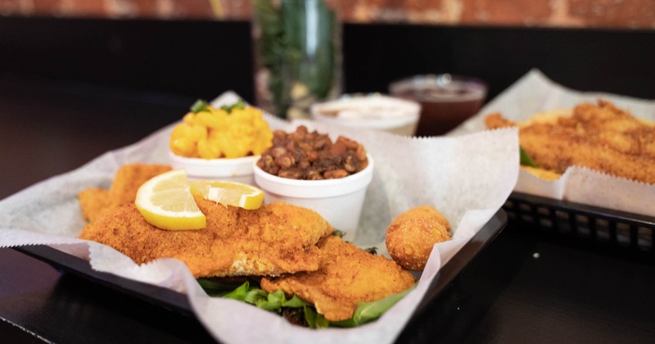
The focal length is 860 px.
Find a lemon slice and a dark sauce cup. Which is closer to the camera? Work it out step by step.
Lemon slice: pixel (229, 193), depth ≈ 48.7 cm
Dark sauce cup: pixel (441, 100), depth ≈ 71.8 cm
Depths: 48.7 < 71.8
Answer: lemon slice
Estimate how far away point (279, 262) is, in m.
0.45
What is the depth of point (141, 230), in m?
0.47
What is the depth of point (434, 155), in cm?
56.4
